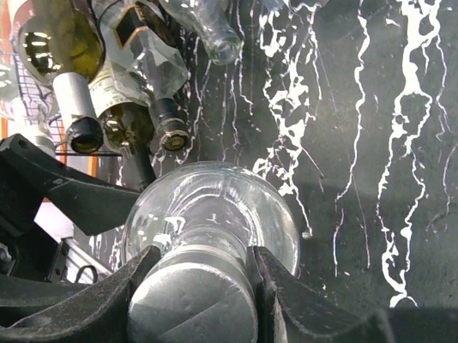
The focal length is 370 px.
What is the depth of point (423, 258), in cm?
24.1
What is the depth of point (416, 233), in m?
0.244
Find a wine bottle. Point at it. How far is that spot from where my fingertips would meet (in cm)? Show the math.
Where the fingertips would meet: at (203, 253), depth ≈ 14.9 cm
Wine bottle: at (57, 43), depth ≈ 31.8 cm
Forward = object depth - fingertip depth = 31.8 - 14.9 = 16.9 cm
Right of the fingertips ≈ -13.5 cm
Down from the fingertips ≈ -16.1 cm
Total distance = √(forward² + right² + down²) = √(16.9² + (-13.5)² + (-16.1)²) = 27.0 cm
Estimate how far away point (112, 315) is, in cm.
9.1
